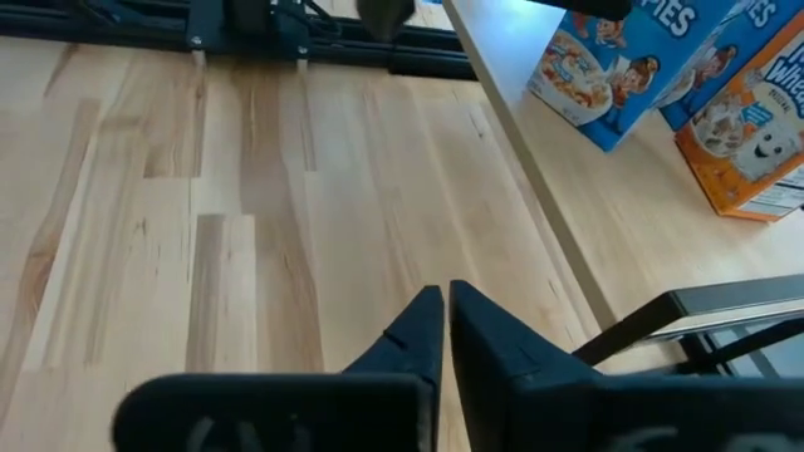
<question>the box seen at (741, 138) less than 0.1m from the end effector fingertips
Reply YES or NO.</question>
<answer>NO</answer>
